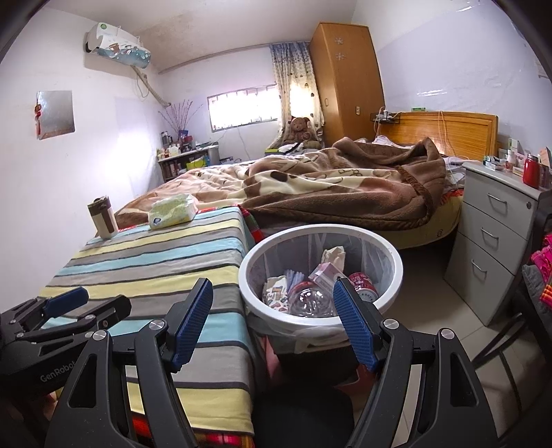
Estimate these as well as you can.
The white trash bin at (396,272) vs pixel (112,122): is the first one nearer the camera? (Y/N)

Y

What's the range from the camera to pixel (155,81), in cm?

Somewhere near 207.9 centimetres.

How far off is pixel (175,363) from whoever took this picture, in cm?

The camera is 6.2 centimetres from pixel (175,363).

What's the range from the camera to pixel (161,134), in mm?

Looks like 2393 millimetres.

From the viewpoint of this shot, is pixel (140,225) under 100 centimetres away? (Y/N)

Y

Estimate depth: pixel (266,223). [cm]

Pixel (266,223) sits about 65.9 centimetres away.

